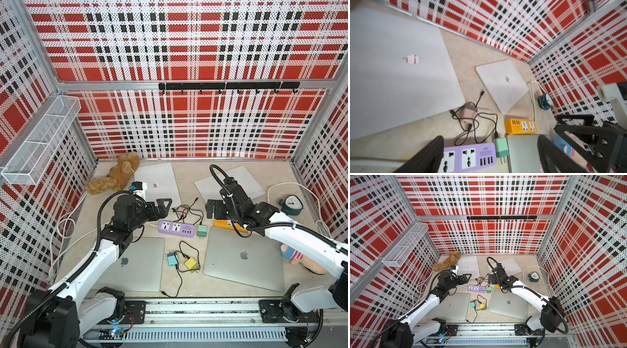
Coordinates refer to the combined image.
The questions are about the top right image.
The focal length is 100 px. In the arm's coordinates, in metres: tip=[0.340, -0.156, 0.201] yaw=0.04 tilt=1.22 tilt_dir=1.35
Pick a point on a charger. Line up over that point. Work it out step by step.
Charger: at (500, 148)
Where the gripper would land: (442, 155)
Error right in the picture: about 0.153 m
Error up in the picture: about 0.023 m
Picture right, in the arm's axes = (cos(yaw), sin(yaw)) = (cos(0.04), sin(0.04)) = (0.999, 0.040)
Picture up, in the arm's axes = (-sin(yaw), cos(yaw)) = (-0.040, 0.999)
Move = error right * picture right + error up * picture up = 0.153 * (0.999, 0.040) + 0.023 * (-0.040, 0.999) = (0.152, 0.029) m
New position = tip + move = (0.340, -0.156) + (0.152, 0.029) = (0.492, -0.127) m
Length of the move = sqrt(0.152^2 + 0.029^2) = 0.155 m
Lined up already (within 0.02 m)? 0.155 >= 0.02, so no
